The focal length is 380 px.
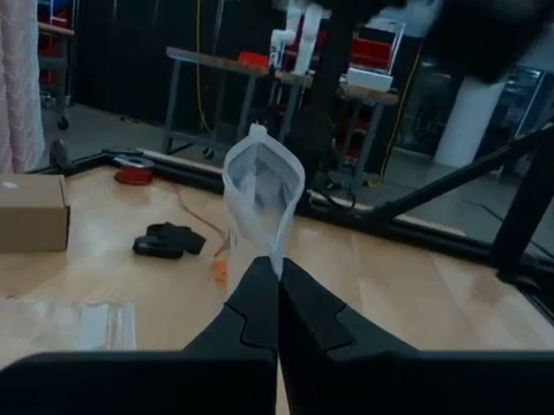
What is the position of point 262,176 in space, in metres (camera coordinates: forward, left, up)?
(0.131, 0.005, 0.011)

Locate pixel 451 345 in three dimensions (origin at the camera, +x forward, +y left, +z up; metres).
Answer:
(0.396, -0.177, -0.141)

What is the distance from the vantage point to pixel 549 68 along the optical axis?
5.117 m

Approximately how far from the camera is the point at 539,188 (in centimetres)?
60.8

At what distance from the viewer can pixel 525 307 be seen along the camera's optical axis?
53.4 cm

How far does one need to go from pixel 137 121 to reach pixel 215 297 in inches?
199.25

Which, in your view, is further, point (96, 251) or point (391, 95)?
point (391, 95)

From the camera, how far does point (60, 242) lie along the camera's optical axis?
370 millimetres

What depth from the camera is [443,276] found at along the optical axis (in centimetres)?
56.5

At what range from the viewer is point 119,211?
1.660 feet

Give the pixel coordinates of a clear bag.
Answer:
(263, 197)

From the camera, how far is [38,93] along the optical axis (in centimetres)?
131.3

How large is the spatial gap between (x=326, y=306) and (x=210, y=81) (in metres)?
4.172

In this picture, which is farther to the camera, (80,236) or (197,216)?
(197,216)

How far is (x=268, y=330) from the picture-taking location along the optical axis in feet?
0.214

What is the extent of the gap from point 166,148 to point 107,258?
2856 mm

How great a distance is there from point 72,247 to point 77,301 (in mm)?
101
